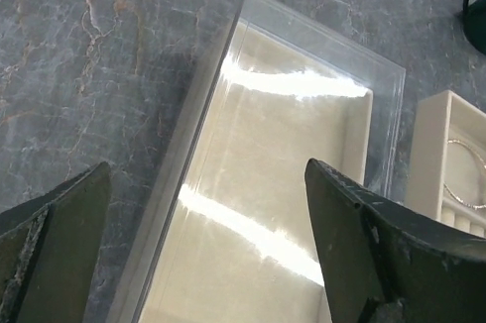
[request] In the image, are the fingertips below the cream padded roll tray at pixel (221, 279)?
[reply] No.
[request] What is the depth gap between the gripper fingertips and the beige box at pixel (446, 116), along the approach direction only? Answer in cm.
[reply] 11.0 cm.
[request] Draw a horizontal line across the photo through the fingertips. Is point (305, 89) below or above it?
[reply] Above.
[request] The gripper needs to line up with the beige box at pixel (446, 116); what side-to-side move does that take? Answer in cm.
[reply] Right 18.2 cm.
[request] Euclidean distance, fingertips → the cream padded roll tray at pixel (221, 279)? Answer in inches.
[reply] 5.2 in.
